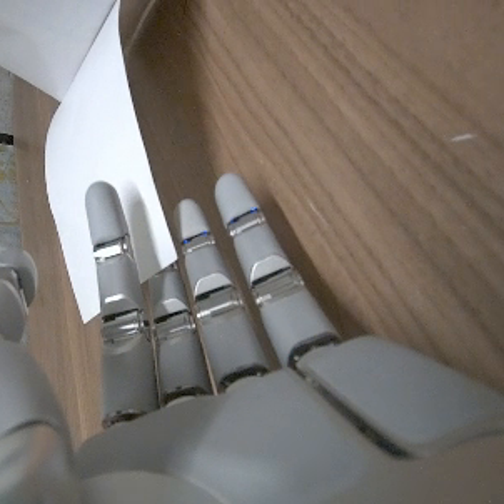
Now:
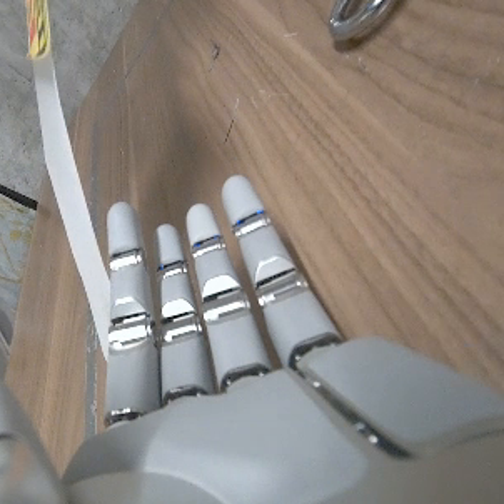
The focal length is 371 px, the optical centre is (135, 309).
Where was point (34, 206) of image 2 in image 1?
[10, 141]
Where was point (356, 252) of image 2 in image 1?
[319, 104]
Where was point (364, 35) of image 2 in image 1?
out of view
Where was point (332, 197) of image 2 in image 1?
[293, 52]
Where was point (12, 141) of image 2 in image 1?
out of view
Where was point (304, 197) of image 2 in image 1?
[267, 59]
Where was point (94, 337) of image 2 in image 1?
hidden
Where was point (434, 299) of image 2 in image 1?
[389, 131]
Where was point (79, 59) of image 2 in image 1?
out of view
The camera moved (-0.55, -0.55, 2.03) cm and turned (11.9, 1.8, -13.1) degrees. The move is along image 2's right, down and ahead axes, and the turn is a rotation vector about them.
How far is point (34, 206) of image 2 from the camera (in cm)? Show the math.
In image 1: (10, 141)
Lens distortion: small, but non-square pixels can throw off triangulation
Estimated depth ≈ 89.2 cm
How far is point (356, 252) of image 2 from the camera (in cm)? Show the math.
In image 1: (319, 104)
Lens distortion: small, but non-square pixels can throw off triangulation
Estimated depth ≈ 16.0 cm
